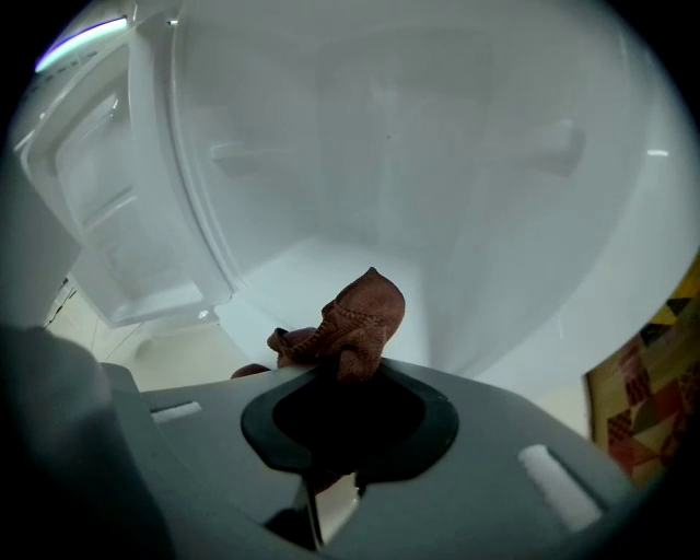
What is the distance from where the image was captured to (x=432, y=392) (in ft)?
0.19

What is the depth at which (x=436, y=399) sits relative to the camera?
2.11 inches

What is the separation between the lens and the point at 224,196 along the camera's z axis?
0.483ft

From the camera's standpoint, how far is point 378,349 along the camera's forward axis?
8.7cm

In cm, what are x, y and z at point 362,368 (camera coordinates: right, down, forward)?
(0.6, 5.1, 8.4)

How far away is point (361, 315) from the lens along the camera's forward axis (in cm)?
9.1

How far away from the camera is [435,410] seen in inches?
1.88

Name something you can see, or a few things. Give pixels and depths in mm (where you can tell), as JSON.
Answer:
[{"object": "brown cloth", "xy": [357, 315], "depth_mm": 91}, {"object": "cabinet floor", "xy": [295, 272]}]

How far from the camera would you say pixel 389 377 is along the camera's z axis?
0.239 feet

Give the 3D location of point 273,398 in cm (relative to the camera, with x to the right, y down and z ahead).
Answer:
(-3.2, 5.1, 5.5)

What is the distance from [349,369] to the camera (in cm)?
8.4
